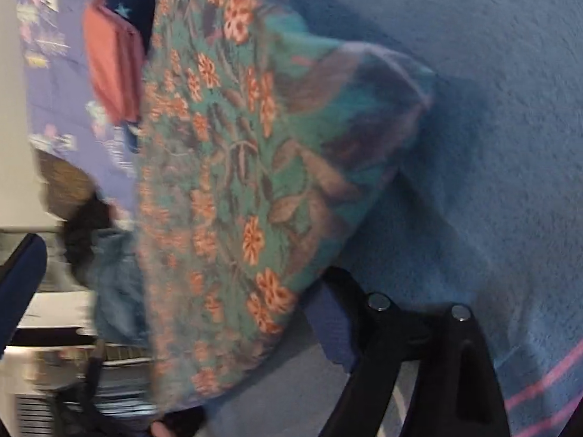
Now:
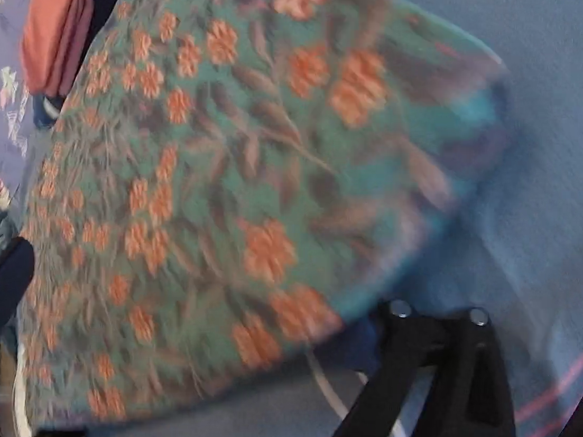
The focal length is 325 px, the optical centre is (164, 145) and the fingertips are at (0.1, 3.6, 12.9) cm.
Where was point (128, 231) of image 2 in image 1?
[194, 235]
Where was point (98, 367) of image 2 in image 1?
[197, 352]
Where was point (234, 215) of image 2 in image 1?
[237, 214]
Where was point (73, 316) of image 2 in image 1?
[176, 312]
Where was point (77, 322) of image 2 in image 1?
[179, 317]
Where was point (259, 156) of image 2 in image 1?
[245, 163]
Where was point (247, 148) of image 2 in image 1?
[239, 157]
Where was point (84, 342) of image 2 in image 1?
[186, 333]
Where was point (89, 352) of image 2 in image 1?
[190, 341]
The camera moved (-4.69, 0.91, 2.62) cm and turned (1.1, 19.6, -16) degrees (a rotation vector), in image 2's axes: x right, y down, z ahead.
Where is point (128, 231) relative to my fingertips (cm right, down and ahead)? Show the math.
Match in image 1: (194, 235)
Lens distortion: small
Without the rotation = (194, 235) rotated by (-1.1, -19.6, 16) degrees = (54, 235)
Shift in x = 54 - 128 = -74 px
Pixels from centre = 54 - 164 = -110 px
Depth = (focal length * move right - pixels from centre * move ahead) / shift = (325 * (-4.69) - (-110) * 2.62) / (-74) = (-1524.25 - (-288.2)) / (-74) = -1236.05 / (-74) = 16.7 cm
Right of the camera = (x - centre x) * depth / focal length = (128 - 164) * 16.7 / 325 = -1.8 cm
Down from the camera = (y - centre y) * depth / focal length = (231 - 145) * 16.7 / 325 = 4.4 cm
From the fingertips = (right, down, depth) - fingertips = (-1.8, 4.4, 16.7) - (0.1, 3.6, 12.9) = (-1.9, 0.8, 3.8) cm
Between the fingers? no
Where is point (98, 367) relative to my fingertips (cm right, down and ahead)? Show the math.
Match in image 1: (197, 352)
Lens distortion: too large to triangulate
Depth by eye: about 16.1 cm
Right of the camera: about -4.0 cm
Down from the camera: about 13.6 cm
From the fingertips = (right, down, depth) - fingertips = (-4.0, 13.6, 16.1) - (0.1, 3.6, 12.9) = (-4.1, 10.0, 3.2) cm
Between the fingers? no
